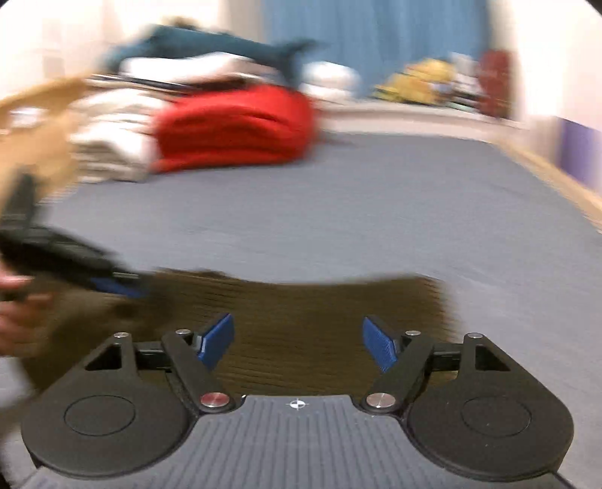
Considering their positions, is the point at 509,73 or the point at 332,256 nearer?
the point at 332,256

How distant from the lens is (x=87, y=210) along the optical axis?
78.2 cm

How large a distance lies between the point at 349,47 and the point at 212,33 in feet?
3.460

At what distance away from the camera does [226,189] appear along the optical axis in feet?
2.325

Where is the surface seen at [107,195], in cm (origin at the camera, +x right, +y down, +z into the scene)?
(-74.4, -22.7, 88.8)

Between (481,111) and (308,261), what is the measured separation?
50.10 inches

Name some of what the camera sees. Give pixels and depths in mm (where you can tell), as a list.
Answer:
- pants (301, 316)
- red folded blanket (233, 127): 813 mm

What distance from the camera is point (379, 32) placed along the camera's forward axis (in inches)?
54.33

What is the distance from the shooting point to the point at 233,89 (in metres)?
0.864

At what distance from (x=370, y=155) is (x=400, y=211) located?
43.3 centimetres

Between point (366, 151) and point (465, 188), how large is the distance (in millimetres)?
412

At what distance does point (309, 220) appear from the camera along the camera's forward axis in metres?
0.503

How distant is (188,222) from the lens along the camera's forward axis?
55.9 centimetres

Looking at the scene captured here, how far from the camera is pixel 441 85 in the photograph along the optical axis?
3.632ft

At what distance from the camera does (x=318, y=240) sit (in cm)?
43.8

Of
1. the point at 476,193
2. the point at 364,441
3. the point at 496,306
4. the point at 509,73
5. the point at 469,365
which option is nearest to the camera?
the point at 364,441

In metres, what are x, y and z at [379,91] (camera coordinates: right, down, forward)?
(0.464, -0.940, 1.393)

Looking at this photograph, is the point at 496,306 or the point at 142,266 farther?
the point at 142,266
